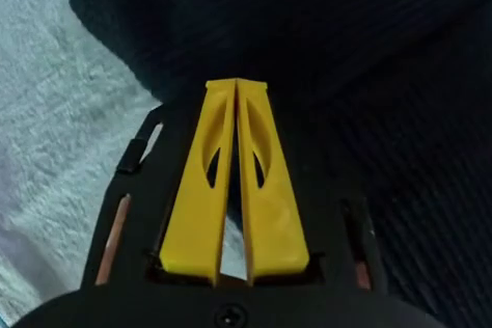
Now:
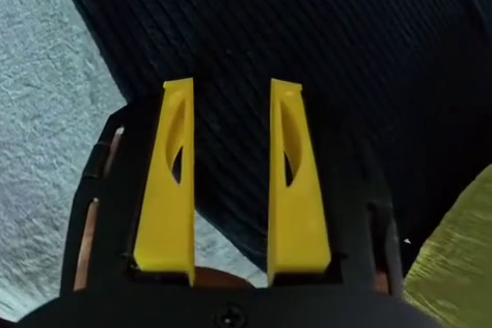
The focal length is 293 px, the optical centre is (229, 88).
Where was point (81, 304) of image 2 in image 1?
on the gripper
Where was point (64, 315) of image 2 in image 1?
on the gripper
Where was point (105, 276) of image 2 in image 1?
on the gripper
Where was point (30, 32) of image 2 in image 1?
out of view
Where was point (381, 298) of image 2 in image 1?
on the gripper
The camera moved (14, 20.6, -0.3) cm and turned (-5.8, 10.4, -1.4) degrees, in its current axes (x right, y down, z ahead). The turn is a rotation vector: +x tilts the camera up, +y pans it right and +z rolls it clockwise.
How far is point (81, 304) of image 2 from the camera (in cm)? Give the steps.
Same point in image 1: it moves with the camera, so can't triangulate
Depth: about 4.5 cm
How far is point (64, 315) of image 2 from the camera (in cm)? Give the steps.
Same point in image 1: it moves with the camera, so can't triangulate
Depth: about 4.3 cm
